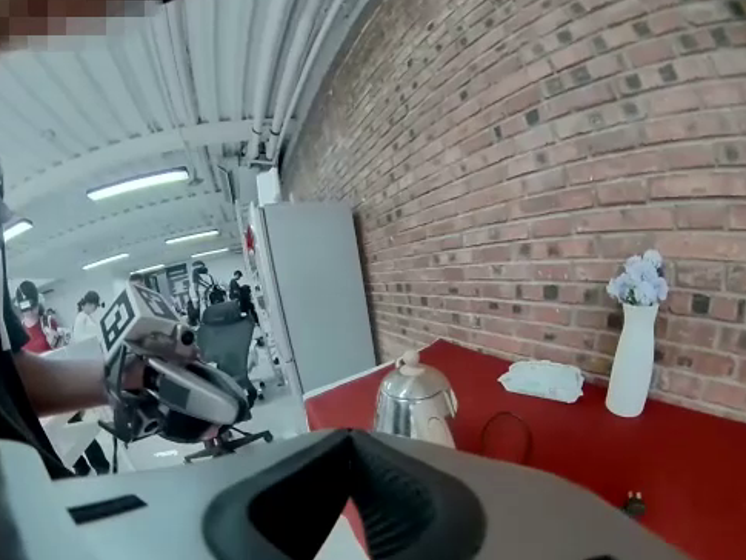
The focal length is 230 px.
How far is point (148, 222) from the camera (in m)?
3.281
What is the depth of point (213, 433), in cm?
21.1
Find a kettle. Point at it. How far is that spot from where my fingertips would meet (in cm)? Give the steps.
Where the fingertips would meet: pixel (334, 425), depth: about 10.7 cm
Kettle: pixel (416, 397), depth: about 28.6 cm
Ahead = object depth - fingertip depth = 28.6 - 10.7 = 17.9 cm
Right of the fingertips: about 9.5 cm
Down from the fingertips: about 5.3 cm
Total distance = sqrt(ahead^2 + right^2 + down^2) = sqrt(17.9^2 + 9.5^2 + 5.3^2) = 20.9 cm
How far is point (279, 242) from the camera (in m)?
1.129
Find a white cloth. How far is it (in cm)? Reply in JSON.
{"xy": [540, 380], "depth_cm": 45.5}
